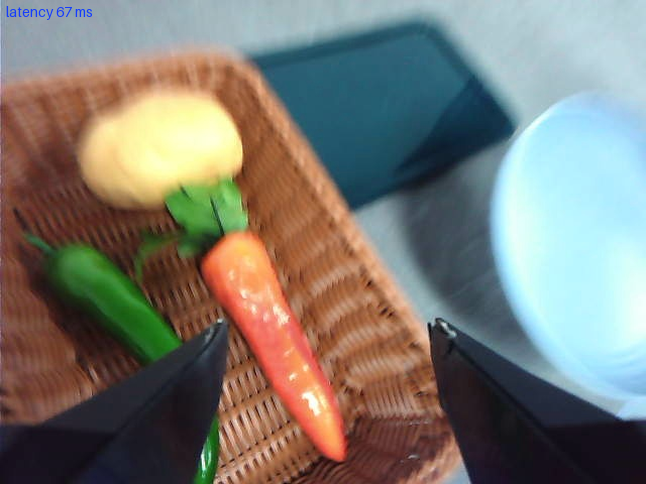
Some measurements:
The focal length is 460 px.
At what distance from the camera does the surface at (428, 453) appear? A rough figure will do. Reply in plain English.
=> In camera coordinates, the surface at (428, 453) has a depth of 238 mm.
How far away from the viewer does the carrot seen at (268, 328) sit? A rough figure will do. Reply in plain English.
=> Measured from the camera, the carrot seen at (268, 328) is 258 mm away.
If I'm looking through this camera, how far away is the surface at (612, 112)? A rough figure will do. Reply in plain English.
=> The distance from the camera to the surface at (612, 112) is 363 mm.
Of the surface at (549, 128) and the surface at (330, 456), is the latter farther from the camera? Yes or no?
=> No.
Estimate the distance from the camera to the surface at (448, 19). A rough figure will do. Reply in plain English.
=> The camera sees the surface at (448, 19) at a depth of 513 mm.
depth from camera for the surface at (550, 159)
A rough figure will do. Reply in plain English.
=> The surface at (550, 159) lies at roughly 367 mm from the camera.
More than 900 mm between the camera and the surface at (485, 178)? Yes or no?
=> No.
